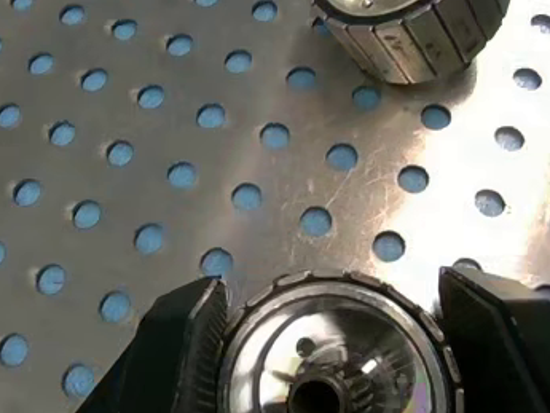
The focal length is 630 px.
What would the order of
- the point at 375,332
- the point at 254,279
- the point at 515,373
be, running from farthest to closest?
the point at 254,279
the point at 375,332
the point at 515,373

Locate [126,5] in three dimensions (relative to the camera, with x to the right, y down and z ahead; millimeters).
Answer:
(-38, -51, 158)

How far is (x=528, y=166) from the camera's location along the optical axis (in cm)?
12.5

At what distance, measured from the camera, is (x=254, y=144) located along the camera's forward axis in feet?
0.447

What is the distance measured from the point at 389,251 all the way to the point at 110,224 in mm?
59

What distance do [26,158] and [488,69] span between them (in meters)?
0.105

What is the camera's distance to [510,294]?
9.3 cm

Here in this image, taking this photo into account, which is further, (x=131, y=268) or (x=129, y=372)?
(x=131, y=268)

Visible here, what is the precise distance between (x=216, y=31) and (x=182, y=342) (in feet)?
0.295

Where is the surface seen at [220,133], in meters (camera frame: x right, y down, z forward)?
(-0.012, -0.016, 0.139)

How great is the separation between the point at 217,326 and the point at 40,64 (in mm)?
89

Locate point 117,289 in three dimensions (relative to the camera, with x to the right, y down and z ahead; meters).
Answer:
(-0.032, 0.017, 0.127)

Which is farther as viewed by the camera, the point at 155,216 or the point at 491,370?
the point at 155,216

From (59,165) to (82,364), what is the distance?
4.6 cm

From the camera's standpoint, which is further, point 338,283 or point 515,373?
point 338,283

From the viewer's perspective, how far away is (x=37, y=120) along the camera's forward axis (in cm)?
14.7

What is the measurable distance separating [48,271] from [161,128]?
40 mm

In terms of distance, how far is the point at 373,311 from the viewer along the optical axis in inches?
3.88

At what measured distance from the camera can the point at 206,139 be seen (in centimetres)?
13.9

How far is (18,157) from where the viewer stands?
14.4cm

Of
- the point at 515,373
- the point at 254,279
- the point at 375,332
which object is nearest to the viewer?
the point at 515,373

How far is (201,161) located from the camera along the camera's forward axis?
0.136 m

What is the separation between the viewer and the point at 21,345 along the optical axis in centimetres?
12.5
